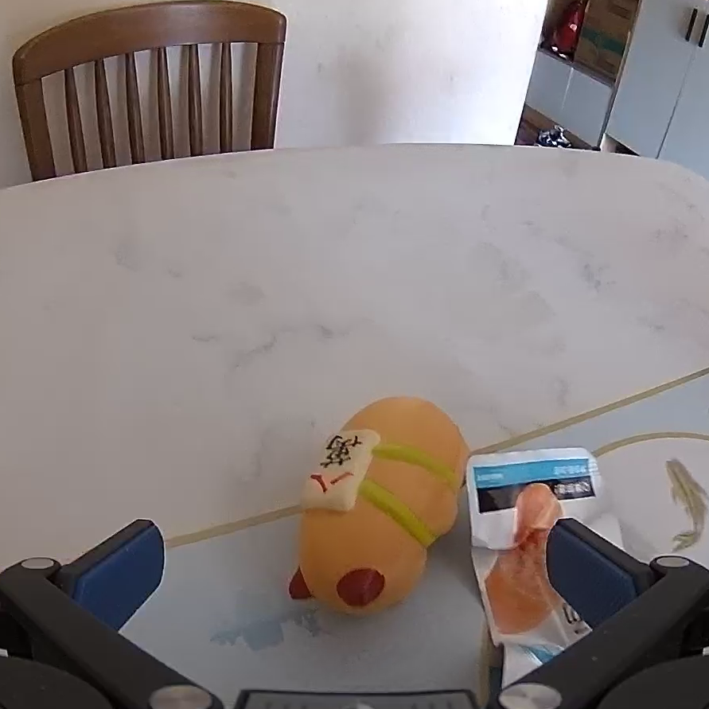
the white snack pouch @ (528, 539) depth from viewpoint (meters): 0.203
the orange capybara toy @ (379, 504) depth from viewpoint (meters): 0.172
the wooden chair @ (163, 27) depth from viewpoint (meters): 0.781
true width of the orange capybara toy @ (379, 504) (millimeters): 51
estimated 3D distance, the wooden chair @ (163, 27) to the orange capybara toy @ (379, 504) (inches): 35.6
